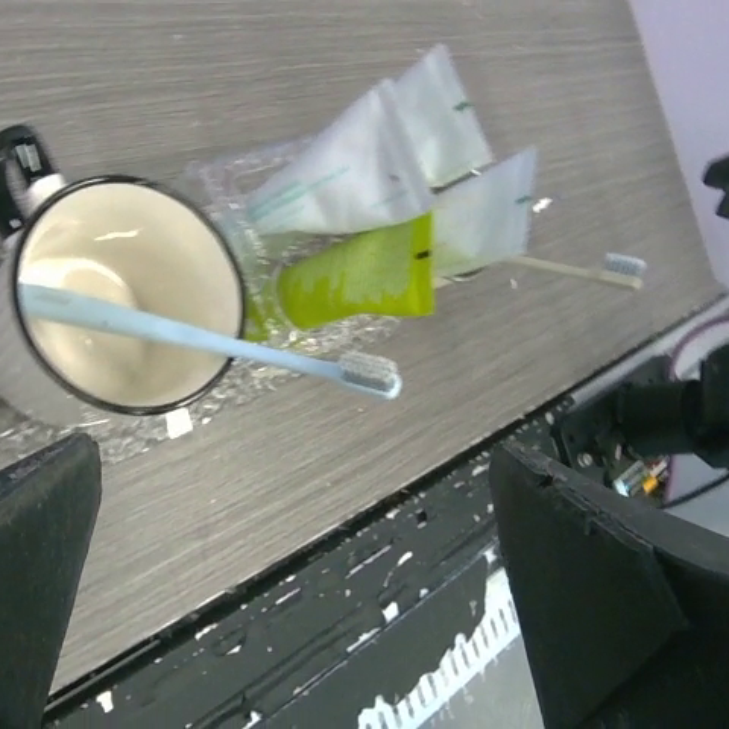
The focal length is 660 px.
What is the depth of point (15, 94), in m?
0.322
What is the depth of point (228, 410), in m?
0.364
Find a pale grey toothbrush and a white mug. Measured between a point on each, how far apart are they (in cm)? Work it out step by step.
Pale grey toothbrush: pixel (363, 372), depth ≈ 23.3 cm
White mug: pixel (108, 239), depth ≈ 24.6 cm
Gap in the image plane ≈ 10.7 cm
Depth gap = 24.6 − 23.3 = 1.3 cm
Distance = √(gap in the image plane² + depth gap²) = √(10.7² + 1.3²) = 10.8 cm
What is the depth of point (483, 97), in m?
0.536
